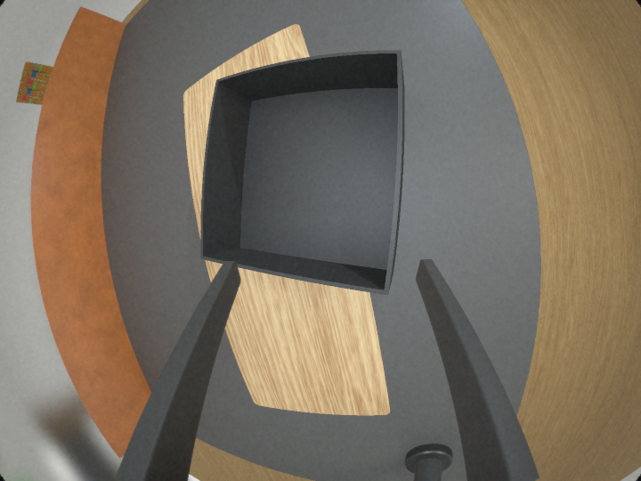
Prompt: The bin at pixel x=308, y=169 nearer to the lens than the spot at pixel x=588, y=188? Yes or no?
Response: yes

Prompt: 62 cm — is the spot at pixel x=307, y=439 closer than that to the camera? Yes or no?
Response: yes

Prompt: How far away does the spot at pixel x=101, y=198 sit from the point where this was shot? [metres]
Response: About 0.566 m from the camera.

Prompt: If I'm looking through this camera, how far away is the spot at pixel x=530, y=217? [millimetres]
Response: Depth: 227 mm.

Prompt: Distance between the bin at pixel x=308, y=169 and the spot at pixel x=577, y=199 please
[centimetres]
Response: The distance is about 148.4 cm.

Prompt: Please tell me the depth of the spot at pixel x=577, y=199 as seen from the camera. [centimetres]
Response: Roughly 79.6 cm from the viewpoint.

